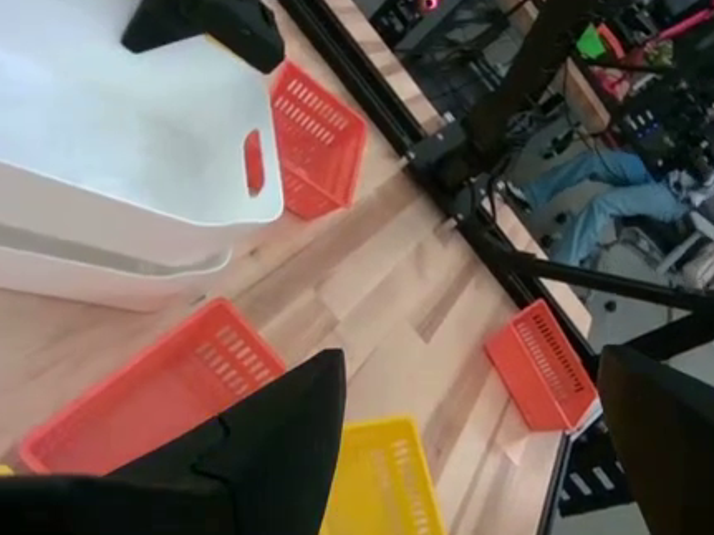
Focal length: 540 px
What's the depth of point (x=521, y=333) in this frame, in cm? Roughly 71 centimeters.
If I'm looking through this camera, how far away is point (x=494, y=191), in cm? Roughly 82 centimeters.
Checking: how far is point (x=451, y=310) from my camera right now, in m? Roughly 0.66 meters.
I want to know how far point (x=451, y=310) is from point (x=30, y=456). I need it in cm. Roughly 47 centimeters.
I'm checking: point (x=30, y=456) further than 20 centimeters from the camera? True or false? True.
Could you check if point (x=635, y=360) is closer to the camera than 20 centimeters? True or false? True.
